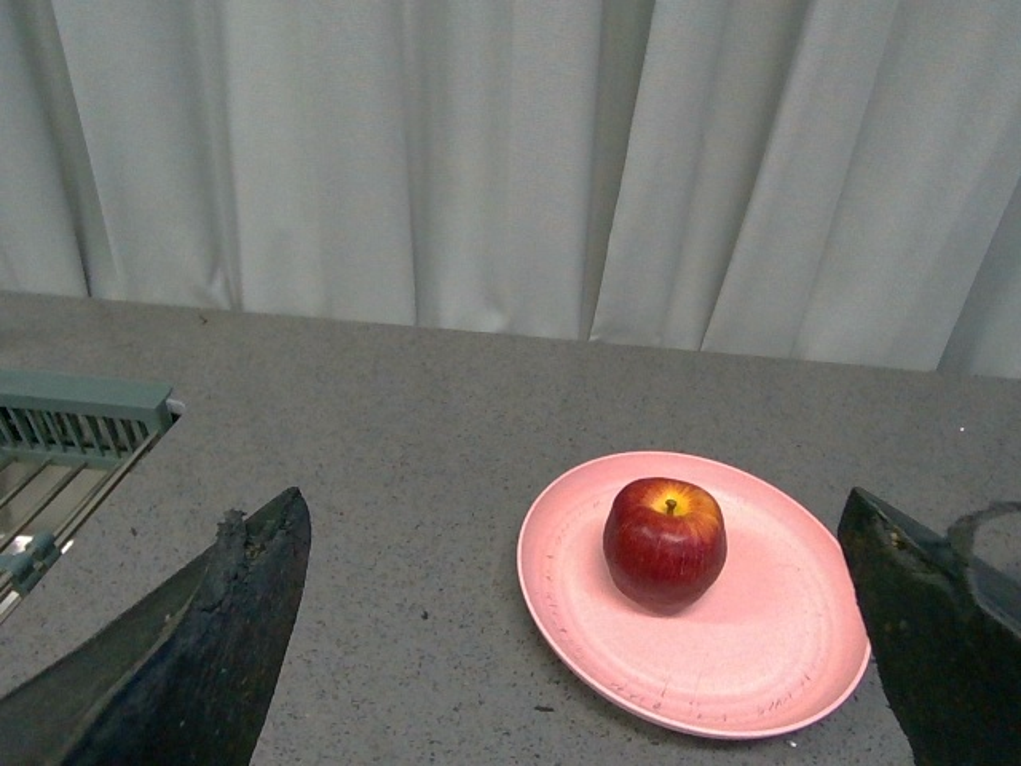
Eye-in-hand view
[INFO] width of the apple: 7.4 cm
[INFO] measured depth of the plate: 39.3 cm
[INFO] the apple distance to camera: 37.7 cm
